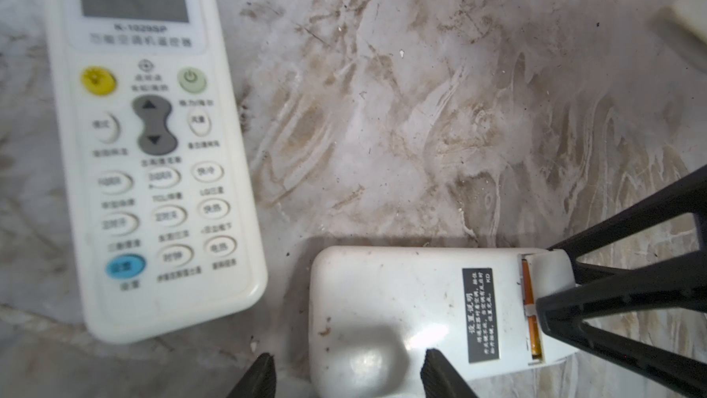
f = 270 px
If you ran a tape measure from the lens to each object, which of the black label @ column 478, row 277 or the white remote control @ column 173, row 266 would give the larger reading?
the black label
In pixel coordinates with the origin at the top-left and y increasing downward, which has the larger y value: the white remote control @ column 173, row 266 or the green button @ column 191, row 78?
the white remote control
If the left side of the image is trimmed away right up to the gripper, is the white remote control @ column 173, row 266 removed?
yes
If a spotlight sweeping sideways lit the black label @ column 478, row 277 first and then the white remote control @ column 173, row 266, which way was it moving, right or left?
left
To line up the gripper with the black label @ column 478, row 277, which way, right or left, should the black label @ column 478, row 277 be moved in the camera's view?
left
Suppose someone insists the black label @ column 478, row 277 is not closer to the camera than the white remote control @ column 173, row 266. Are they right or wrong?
right
